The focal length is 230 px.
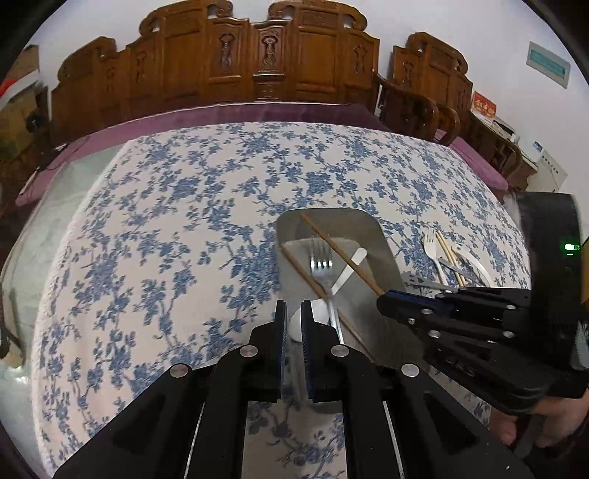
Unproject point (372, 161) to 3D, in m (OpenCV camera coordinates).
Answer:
(0.170, -0.193, 0.446)

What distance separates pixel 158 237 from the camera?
0.276 meters

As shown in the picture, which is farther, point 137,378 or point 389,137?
point 389,137

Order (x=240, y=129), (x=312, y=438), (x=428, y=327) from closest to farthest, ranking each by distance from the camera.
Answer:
(x=428, y=327)
(x=312, y=438)
(x=240, y=129)

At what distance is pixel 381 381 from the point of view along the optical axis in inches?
2.60

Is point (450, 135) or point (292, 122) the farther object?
point (450, 135)

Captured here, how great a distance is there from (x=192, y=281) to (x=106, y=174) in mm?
390

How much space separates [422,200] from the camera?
1.268 feet

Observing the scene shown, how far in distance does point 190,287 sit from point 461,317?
27.2 cm

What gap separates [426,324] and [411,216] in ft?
0.922

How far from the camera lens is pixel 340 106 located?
0.978 m

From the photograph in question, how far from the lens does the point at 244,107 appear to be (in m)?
0.877

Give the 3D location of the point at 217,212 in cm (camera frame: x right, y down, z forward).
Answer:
(-11.2, -5.6, 31.5)

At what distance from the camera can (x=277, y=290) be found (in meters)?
0.250

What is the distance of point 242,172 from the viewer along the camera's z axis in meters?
0.376

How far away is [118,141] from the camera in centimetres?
69.3

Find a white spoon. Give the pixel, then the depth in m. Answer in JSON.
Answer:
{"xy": [320, 313], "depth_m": 0.229}

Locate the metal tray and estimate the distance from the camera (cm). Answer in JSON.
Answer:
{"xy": [383, 254], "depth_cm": 24.8}

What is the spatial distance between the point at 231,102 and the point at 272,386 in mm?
1232
